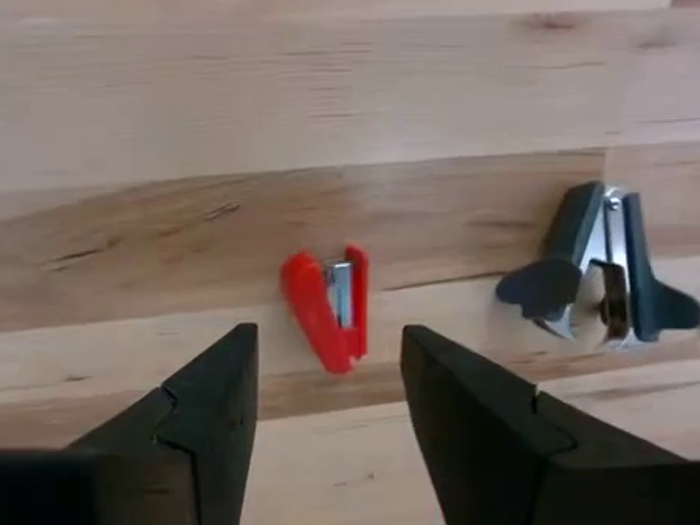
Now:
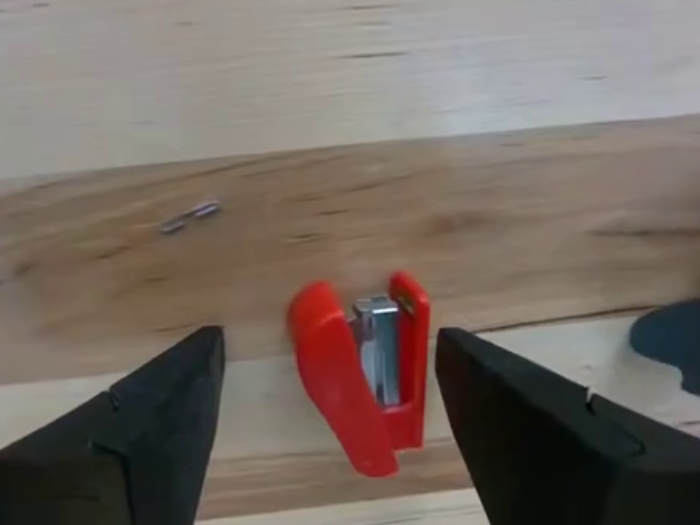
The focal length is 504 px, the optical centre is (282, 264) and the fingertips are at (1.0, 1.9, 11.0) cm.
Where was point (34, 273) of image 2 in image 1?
[120, 245]
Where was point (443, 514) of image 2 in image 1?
[383, 422]
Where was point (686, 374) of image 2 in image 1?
[524, 307]
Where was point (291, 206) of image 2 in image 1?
[283, 204]
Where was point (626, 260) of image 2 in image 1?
[490, 242]
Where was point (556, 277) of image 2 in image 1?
[449, 252]
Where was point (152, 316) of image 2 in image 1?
[197, 274]
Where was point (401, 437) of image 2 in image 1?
[354, 347]
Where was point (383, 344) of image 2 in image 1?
[341, 287]
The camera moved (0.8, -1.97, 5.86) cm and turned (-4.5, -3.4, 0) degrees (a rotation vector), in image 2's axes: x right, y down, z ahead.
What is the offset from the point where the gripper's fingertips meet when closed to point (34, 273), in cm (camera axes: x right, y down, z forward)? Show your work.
In image 1: (120, 245)
Lens distortion: small
Without the rotation = (120, 245) rotated by (4.5, 3.4, 0) degrees = (152, 206)
Parallax in x = 152 - 34 = 118 px
Pixels from centre = 152 - 282 = -130 px
Depth = (focal length * move right - pixels from centre * move ahead) / parallax = (504 * 0.8 - (-130) * 5.86) / 118 = (403.2 - (-761.8)) / 118 = 1165 / 118 = 9.9 cm
Right of the camera = (x - centre x) * depth / focal length = (34 - 282) * 9.9 / 504 = -4.9 cm
Down from the camera = (y - centre y) * depth / focal length = (273 - 264) * 9.9 / 504 = 0.2 cm
Offset = (right, down, depth) - fingertips = (-4.9, 0.2, 9.9) - (1.0, 1.9, 11.0) = (-5.9, -1.7, -1.1) cm
If I closed now, would that point be between the fingertips? no
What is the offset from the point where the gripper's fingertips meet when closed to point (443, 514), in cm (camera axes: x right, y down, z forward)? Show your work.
In image 1: (383, 422)
Lens distortion: small
Without the rotation = (383, 422) rotated by (4.5, 3.4, 0) degrees = (412, 381)
Parallax in y = 381 - 514 = -133 px
Pixels from centre = 381 - 264 = 117 px
Depth = (focal length * move down - pixels from centre * move ahead) / parallax = (504 * (-1.97) - 117 * 5.86) / (-133) = (-992.88 - 685.62) / (-133) = -1678.5 / (-133) = 12.6 cm
Right of the camera = (x - centre x) * depth / focal length = (443 - 282) * 12.6 / 504 = 4.0 cm
Down from the camera = (y - centre y) * depth / focal length = (514 - 264) * 12.6 / 504 = 6.2 cm
Offset = (right, down, depth) - fingertips = (4.0, 6.2, 12.6) - (1.0, 1.9, 11.0) = (3.0, 4.3, 1.6) cm
If I closed now, would that point be between the fingertips? no
